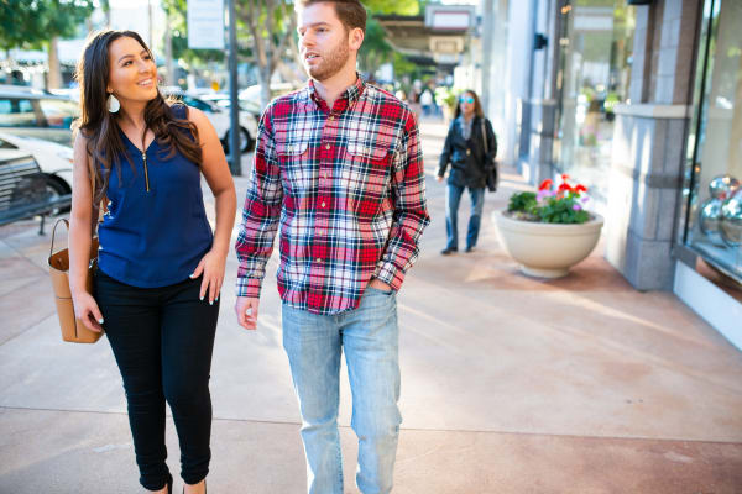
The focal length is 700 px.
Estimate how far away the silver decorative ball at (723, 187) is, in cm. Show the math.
Endpoints: (708, 186), (741, 186)
Physical span ≈ 26.6 cm
Span in the image = 741 − 708 = 33 px
Depth = focal length × physical span / span in the image = 700 × 26.6 / 33 = 564.2 cm
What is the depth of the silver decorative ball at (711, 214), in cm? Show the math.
Endpoints: (712, 198), (707, 234)
Physical span ≈ 29.5 cm
Span in the image = √((712 − 707)² + (234 − 198)²) = 36 px
Depth = focal length × physical span / span in the image = 700 × 29.5 / 36 = 573.6 cm
